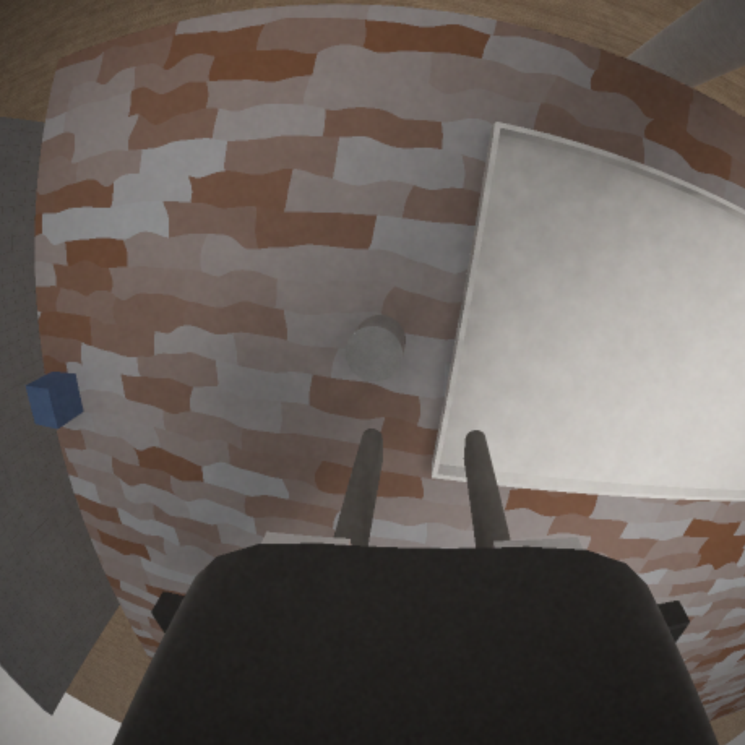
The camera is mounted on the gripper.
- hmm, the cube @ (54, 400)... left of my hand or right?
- My answer: left.
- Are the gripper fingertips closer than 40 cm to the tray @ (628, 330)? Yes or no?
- yes
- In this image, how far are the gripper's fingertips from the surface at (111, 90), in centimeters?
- It measures 29.2 cm.
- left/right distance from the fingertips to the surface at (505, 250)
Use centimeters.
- Roughly 4.1 cm to the right for the surface at (505, 250).
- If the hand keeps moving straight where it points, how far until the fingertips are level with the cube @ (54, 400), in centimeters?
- 8.4 cm or so.
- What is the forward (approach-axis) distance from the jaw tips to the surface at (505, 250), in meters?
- 0.109 m ahead.
